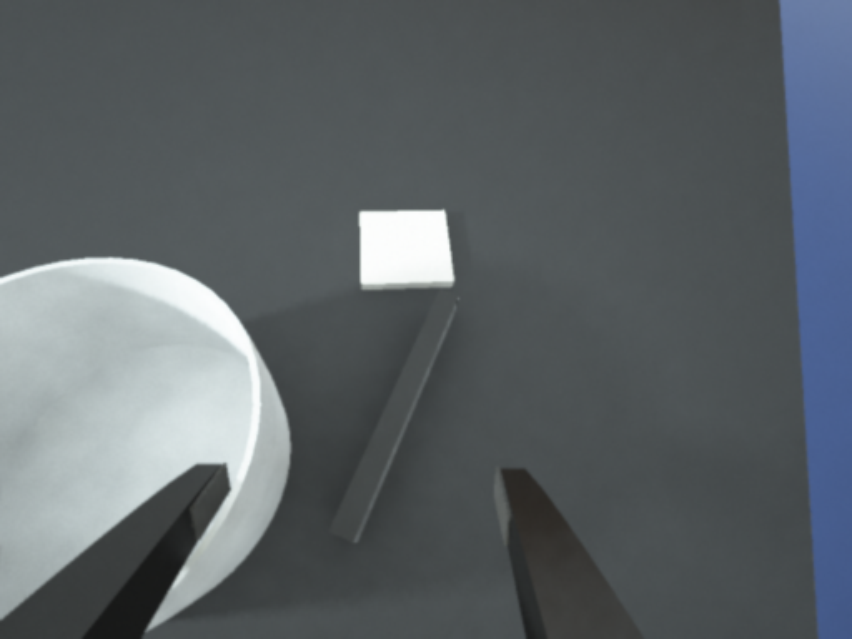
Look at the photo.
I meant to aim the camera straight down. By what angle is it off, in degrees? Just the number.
28
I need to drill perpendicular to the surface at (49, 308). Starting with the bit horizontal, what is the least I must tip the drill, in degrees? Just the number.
3
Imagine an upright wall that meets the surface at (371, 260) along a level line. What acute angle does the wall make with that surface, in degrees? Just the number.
90
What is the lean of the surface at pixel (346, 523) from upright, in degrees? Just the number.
90
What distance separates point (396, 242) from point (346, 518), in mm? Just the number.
142
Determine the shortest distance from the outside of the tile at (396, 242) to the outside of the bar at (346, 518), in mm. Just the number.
13
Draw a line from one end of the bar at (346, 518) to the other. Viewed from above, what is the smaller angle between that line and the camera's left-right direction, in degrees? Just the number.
68
